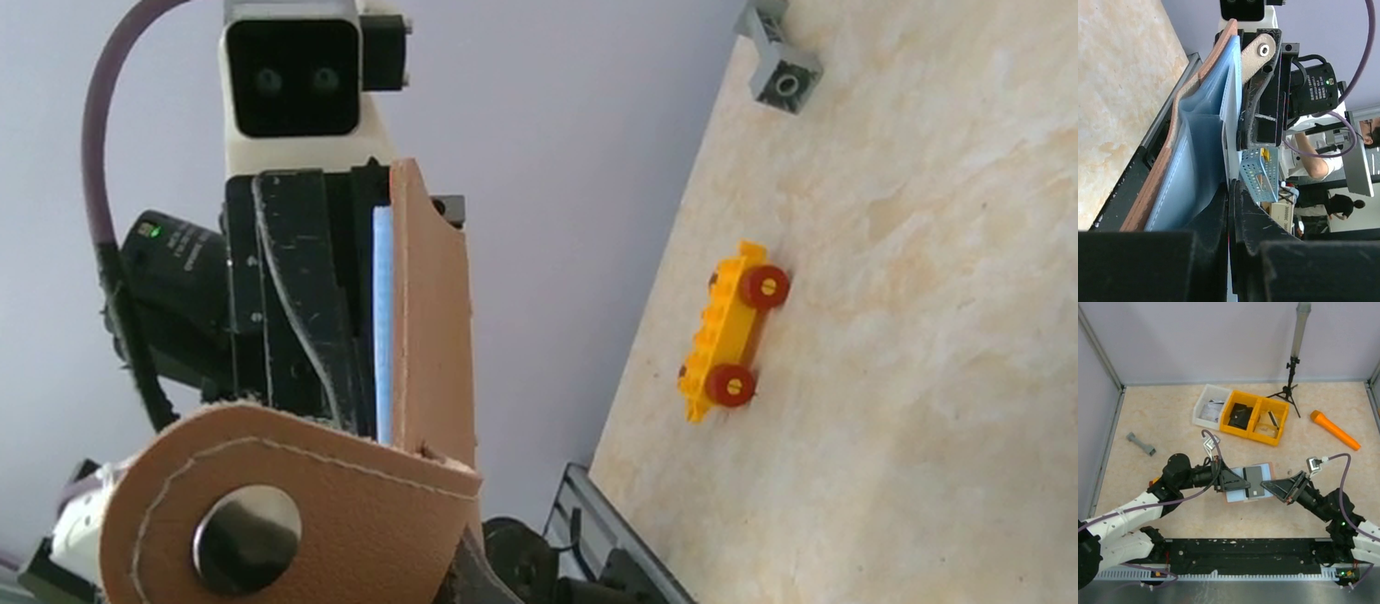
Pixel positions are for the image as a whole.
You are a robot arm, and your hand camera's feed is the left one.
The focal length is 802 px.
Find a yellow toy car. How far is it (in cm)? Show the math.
Position in the image: (733, 328)
Endpoints: (703, 418), (762, 246)
Size in pixels = sqrt((762 - 703)**2 + (418 - 246)**2) = 182 px
Physical size ~ 11.5 cm
Distance = focal length * physical size / size in pixels = 802 * 11.5 / 182 = 50.7 cm
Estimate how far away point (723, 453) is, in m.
0.515
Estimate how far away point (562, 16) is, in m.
0.734
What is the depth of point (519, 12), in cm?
73.1
